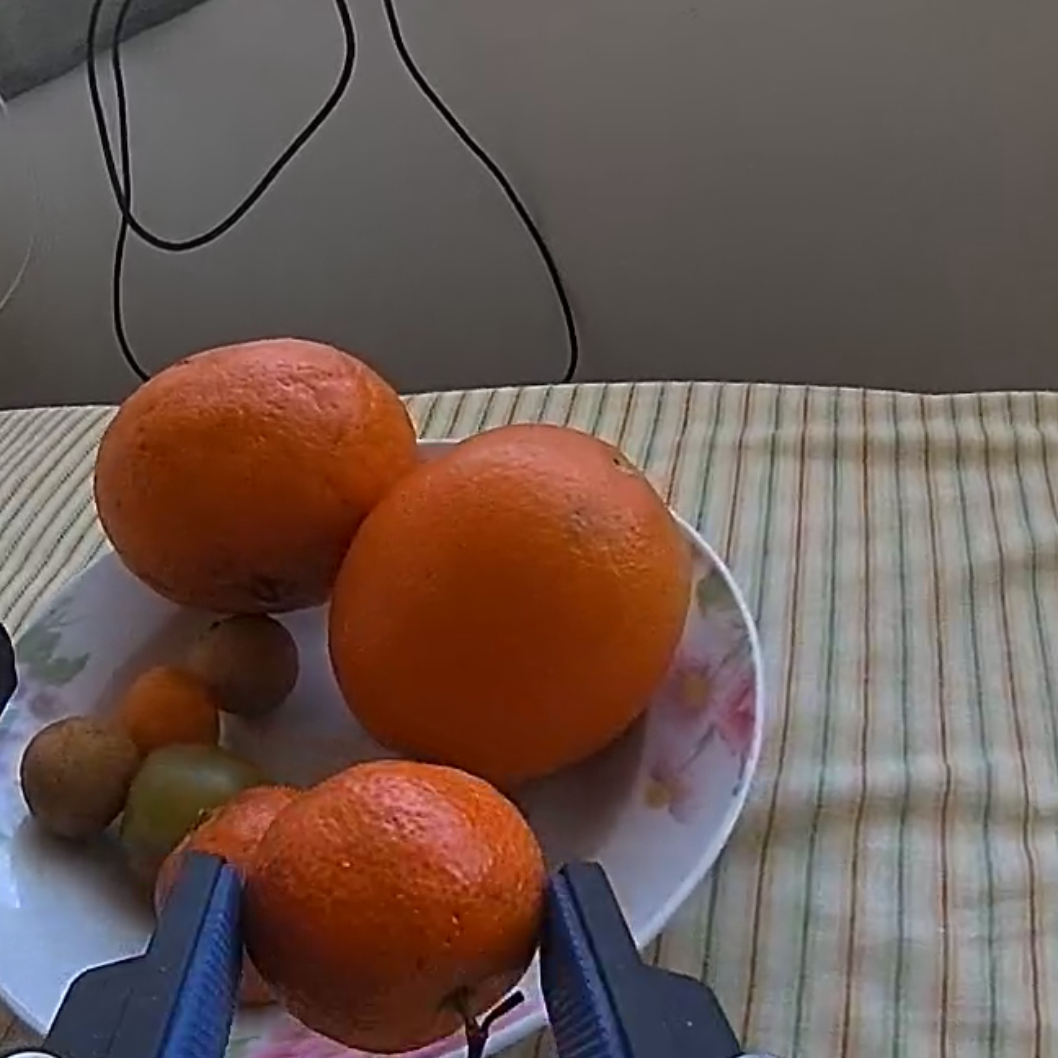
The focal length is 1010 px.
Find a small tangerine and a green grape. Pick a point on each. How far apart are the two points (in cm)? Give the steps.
Small tangerine: pixel (395, 898), depth: about 10.7 cm
Green grape: pixel (188, 784), depth: about 19.2 cm
Difference across the image: about 3.9 cm
Depth difference = 19.2 - 10.7 = 8.5 cm
Distance = sqrt(difference across the image^2 + depth difference^2) = sqrt(3.9^2 + 8.5^2) = 9.4 cm
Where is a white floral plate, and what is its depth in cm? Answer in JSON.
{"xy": [719, 647], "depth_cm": 18.8}
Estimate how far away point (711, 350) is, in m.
0.482
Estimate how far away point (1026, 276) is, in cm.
38.5
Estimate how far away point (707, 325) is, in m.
0.474
